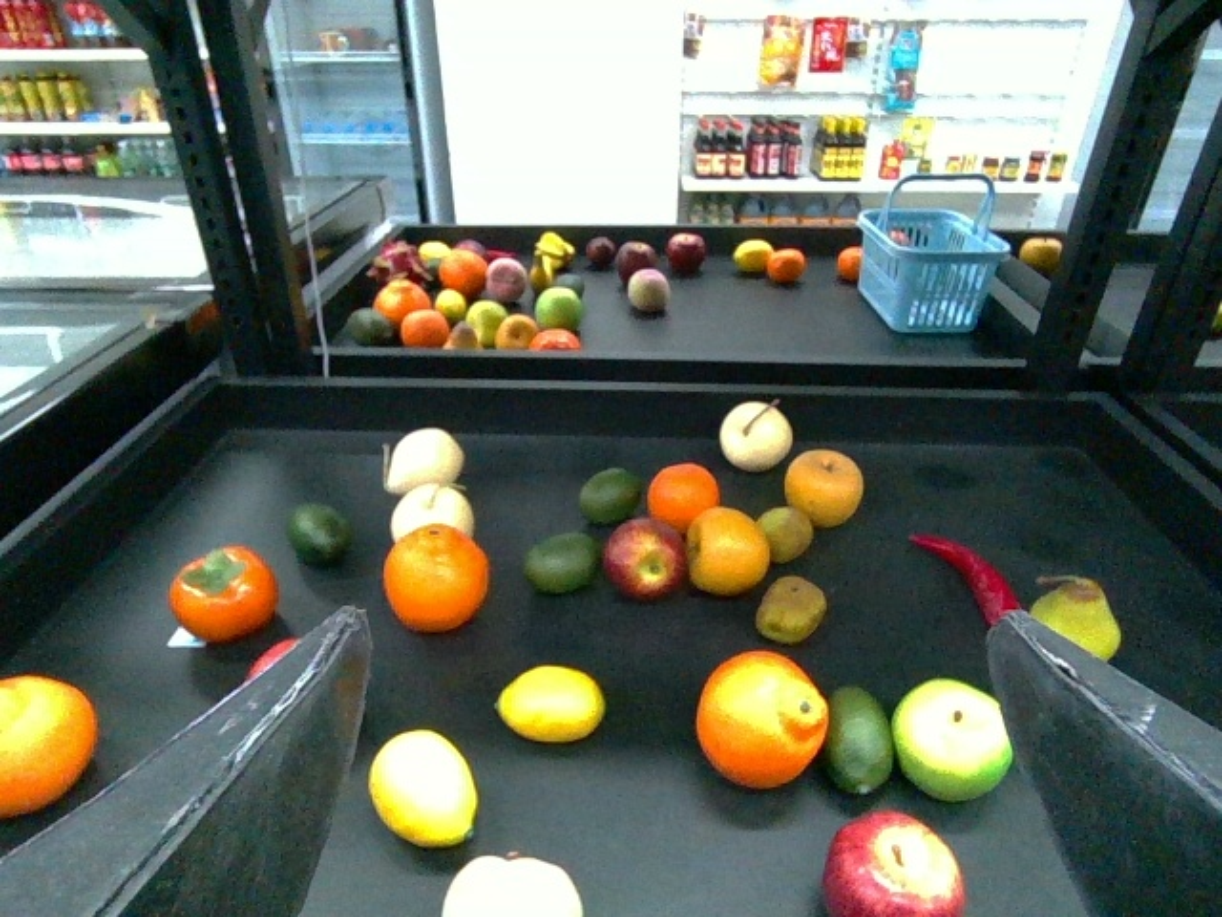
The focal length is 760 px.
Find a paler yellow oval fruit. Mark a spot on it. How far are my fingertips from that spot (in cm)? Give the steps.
Where the fingertips would meet: at (671, 639), depth ~ 10.0 cm
Paler yellow oval fruit: at (422, 788), depth ~ 51.4 cm
Ahead = object depth - fingertip depth = 51.4 - 10.0 = 41.4 cm
Right of the fingertips ~ -13.6 cm
Down from the fingertips ~ 19.5 cm
Straight-line distance = sqrt(ahead**2 + right**2 + down**2) = sqrt(41.4**2 + (-13.6)**2 + 19.5**2) = 47.7 cm
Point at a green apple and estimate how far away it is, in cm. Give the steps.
Position in the image: (951, 736)
Edges: (933, 679), (968, 802)
Span in pixels = sqrt((968 - 933)**2 + (802 - 679)**2) = 128 px
Actual span ~ 8.9 cm
Distance = focal length * actual span / span in pixels = 760 * 8.9 / 128 = 52.8 cm
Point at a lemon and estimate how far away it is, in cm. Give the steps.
Position in the image: (550, 703)
Edges: (495, 704), (606, 704)
Span in pixels = 606 - 495 = 111 px
Actual span ~ 8.8 cm
Distance = focal length * actual span / span in pixels = 760 * 8.8 / 111 = 60.3 cm
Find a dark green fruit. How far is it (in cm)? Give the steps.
Position in the image: (856, 736)
Edges: (855, 793), (865, 691)
Span in pixels = sqrt((865 - 855)**2 + (793 - 691)**2) = 102 px
Actual span ~ 7.7 cm
Distance = focal length * actual span / span in pixels = 760 * 7.7 / 102 = 57.4 cm
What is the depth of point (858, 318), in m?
1.44
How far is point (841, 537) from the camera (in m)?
0.83
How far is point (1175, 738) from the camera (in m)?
0.07
